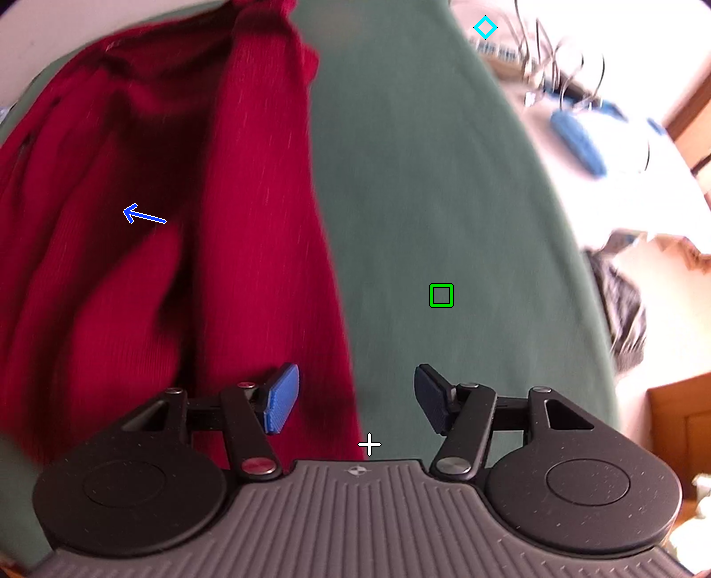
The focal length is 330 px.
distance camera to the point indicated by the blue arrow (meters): 0.192
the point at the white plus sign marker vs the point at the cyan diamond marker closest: point at the white plus sign marker
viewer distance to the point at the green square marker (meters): 0.207
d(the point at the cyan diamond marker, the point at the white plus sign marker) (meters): 0.692
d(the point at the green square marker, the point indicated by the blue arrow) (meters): 0.231
